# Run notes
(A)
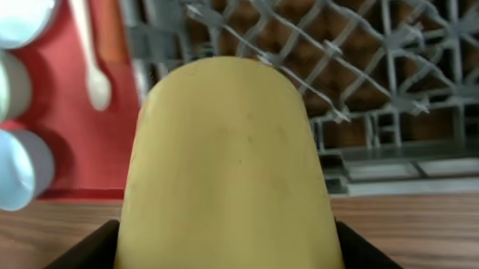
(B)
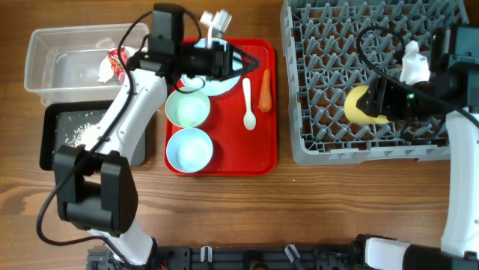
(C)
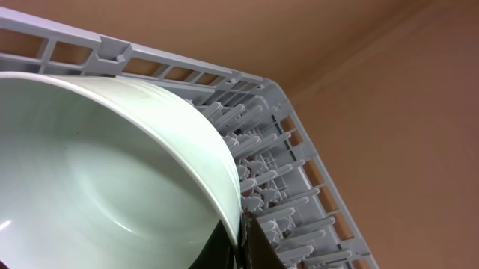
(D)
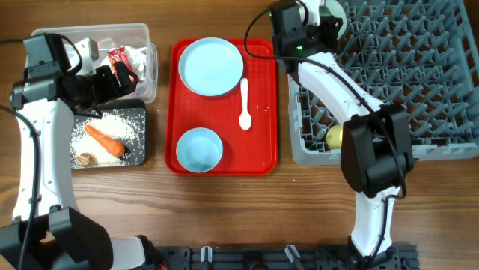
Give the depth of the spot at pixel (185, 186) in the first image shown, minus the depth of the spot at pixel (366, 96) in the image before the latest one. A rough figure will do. -523 millimetres
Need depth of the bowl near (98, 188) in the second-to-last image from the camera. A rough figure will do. ~134 millimetres
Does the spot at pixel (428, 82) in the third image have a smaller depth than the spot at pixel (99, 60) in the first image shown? no
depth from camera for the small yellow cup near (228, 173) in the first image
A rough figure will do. ~76 millimetres
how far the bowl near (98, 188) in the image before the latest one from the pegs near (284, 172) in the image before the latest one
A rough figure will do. ~359 millimetres
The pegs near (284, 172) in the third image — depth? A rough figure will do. ~450 millimetres
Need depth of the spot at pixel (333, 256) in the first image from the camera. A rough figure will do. ~77 millimetres
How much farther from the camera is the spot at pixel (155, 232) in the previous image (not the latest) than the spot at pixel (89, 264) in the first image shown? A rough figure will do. 73 millimetres
